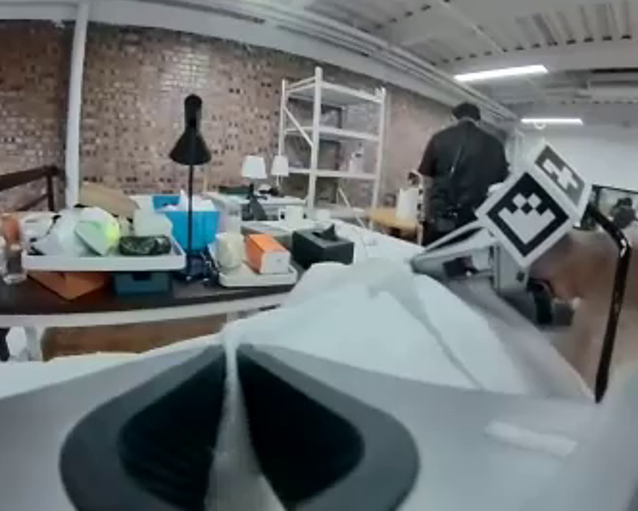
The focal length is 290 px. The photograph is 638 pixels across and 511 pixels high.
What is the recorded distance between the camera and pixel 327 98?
119.17 inches

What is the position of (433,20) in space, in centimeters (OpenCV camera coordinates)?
(148.6, -250.7, 273.6)

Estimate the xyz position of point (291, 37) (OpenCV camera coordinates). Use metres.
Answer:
(-0.162, -2.414, 2.741)

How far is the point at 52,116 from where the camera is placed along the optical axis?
1.593 meters

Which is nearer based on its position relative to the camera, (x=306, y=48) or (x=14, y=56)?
(x=14, y=56)

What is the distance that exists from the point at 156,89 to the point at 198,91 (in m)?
0.425

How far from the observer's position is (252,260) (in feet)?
2.864

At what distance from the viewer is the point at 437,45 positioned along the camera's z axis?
3665mm

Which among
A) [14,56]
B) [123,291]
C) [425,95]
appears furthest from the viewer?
[425,95]

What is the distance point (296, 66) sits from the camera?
115.14 inches

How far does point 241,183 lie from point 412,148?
2.870 m

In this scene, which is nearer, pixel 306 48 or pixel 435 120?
pixel 306 48

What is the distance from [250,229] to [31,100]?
2424 mm

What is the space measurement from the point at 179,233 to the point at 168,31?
245.6cm

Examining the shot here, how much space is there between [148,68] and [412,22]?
305.4 cm

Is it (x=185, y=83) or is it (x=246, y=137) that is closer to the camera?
(x=185, y=83)

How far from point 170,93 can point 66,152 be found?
1.130 meters

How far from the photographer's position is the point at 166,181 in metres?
2.419

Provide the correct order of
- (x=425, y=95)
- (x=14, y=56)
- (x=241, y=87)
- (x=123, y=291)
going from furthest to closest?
1. (x=425, y=95)
2. (x=241, y=87)
3. (x=14, y=56)
4. (x=123, y=291)

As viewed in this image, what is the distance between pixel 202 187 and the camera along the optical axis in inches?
105.09

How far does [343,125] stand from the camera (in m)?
3.553

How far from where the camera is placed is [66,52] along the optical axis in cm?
147.2

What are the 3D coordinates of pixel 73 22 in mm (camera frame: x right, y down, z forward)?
(-2007, -2054, 1409)
